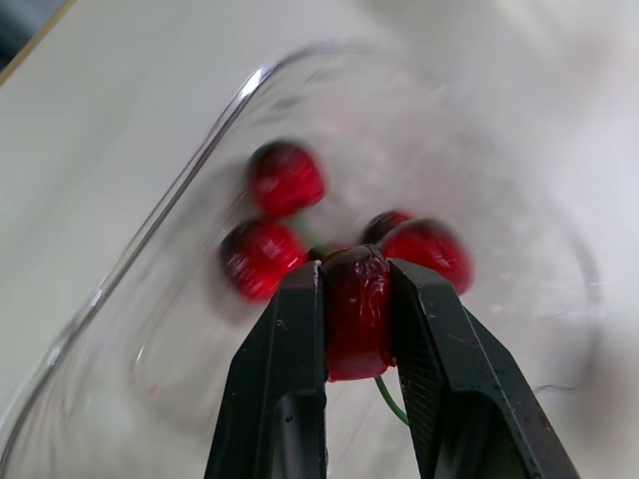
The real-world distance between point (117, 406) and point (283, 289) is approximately 10.9 cm.
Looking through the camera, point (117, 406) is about 14.5 cm away.
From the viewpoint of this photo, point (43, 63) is 14.4 cm away.
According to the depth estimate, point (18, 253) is 13.6 cm from the camera.
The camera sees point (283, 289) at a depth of 7.8 cm.
